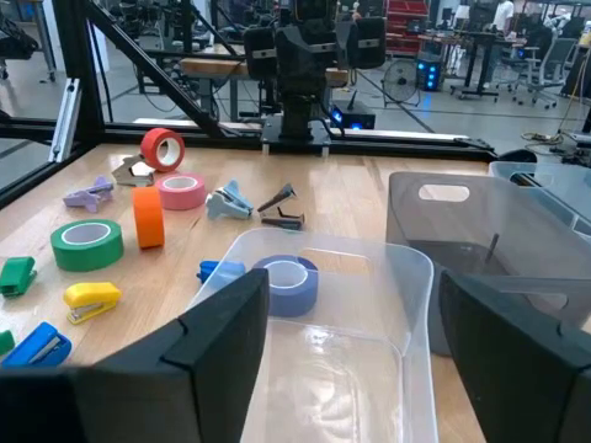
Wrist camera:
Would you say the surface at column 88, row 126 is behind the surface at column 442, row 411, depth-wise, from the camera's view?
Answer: yes
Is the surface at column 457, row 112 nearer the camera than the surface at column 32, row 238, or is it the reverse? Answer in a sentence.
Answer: The closer one is the surface at column 32, row 238.
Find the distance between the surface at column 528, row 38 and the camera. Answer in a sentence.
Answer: The depth is 402.6 centimetres.
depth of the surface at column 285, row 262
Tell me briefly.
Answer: About 35.6 centimetres from the camera.
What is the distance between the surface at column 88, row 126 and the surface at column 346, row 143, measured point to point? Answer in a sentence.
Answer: It comes to 45.9 centimetres.
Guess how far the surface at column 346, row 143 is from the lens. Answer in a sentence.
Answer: I'd say 73.8 centimetres.
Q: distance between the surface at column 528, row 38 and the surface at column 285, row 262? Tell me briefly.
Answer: Approximately 484.6 centimetres.
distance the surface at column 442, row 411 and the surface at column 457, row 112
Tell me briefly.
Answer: Close to 400.4 centimetres.
